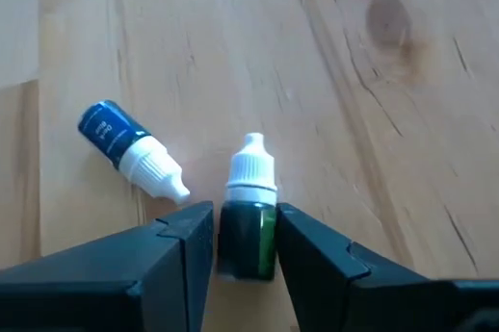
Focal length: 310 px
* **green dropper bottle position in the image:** 249,223
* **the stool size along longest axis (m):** no stool in this image
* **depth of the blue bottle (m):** 0.11
